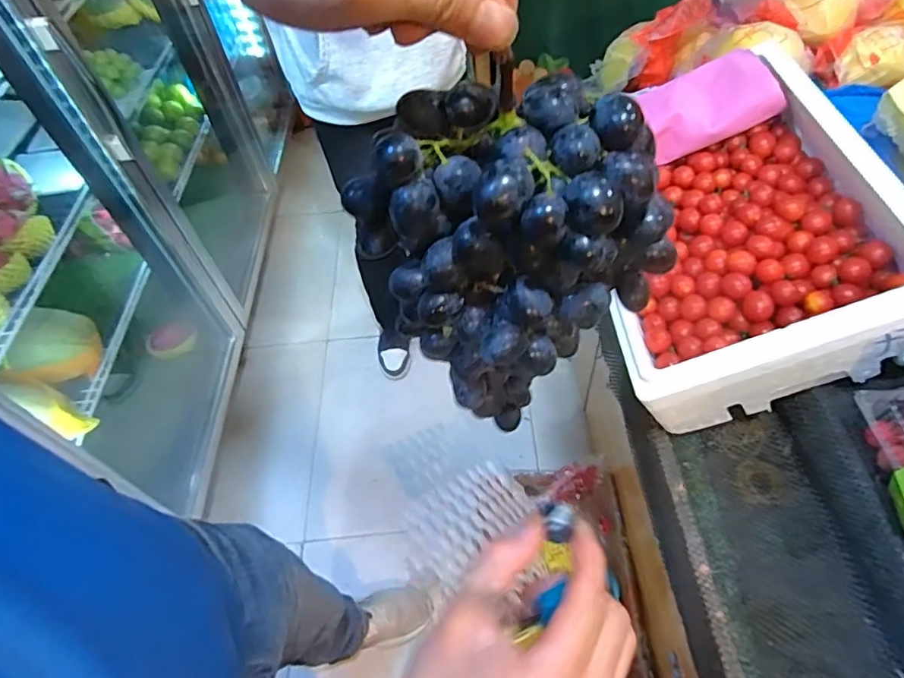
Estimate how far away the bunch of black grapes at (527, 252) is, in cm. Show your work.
Edges: (399, 328), (635, 101)
Actual size ≈ 17.6 cm
Apparent size = √((635 − 399)² + (328 − 101)²) = 327 px
Focal length ≈ 570 px
Distance = focal length × actual size / apparent size = 570 × 17.6 / 327 = 30.7 cm
